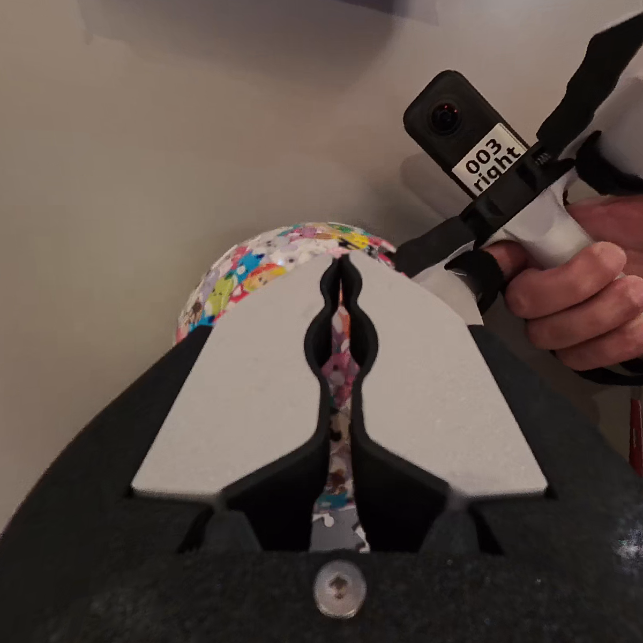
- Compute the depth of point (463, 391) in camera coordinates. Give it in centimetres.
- Estimated at 7.9 cm.
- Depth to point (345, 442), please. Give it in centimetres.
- It's about 15.0 cm away.
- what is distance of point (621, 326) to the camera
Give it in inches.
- 7.6 in or so.
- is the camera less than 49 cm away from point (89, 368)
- Yes
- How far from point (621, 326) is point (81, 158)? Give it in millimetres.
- Around 320 mm.
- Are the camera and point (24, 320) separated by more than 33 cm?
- No
